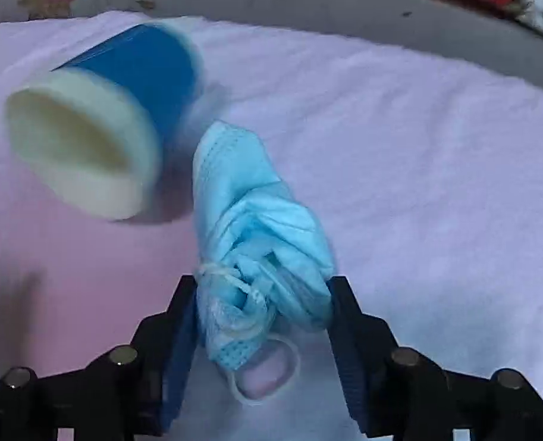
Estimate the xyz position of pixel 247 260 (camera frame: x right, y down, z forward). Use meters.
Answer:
(-0.007, 0.012, 0.109)

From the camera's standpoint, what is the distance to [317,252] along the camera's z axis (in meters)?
0.118

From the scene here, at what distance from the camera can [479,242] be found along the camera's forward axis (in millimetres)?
145

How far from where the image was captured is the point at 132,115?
0.116 meters

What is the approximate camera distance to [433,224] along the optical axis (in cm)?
15.1

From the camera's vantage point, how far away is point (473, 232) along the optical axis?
0.483ft

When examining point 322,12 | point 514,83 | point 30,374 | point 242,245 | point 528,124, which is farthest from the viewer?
point 322,12

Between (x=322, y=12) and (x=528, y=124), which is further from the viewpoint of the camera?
(x=322, y=12)

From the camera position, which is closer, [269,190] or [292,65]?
[269,190]

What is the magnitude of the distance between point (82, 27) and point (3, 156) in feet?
0.529

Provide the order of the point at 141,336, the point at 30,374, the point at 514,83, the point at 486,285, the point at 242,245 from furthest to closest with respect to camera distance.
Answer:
the point at 514,83 → the point at 486,285 → the point at 242,245 → the point at 141,336 → the point at 30,374

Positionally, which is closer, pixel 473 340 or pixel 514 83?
pixel 473 340

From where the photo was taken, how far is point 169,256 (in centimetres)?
14.2

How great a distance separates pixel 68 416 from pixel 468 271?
0.148 m

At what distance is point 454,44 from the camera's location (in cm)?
25.6

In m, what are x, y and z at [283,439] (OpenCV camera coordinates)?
(0.004, 0.072, 0.104)

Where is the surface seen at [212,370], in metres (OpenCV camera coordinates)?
(-0.020, 0.051, 0.117)

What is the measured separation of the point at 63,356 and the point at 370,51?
9.90 inches

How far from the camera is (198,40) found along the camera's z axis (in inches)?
9.27

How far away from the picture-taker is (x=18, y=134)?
5.18 inches

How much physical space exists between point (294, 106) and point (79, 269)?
0.136 metres

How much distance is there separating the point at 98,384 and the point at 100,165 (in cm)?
10.5

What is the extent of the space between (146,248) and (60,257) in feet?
0.134
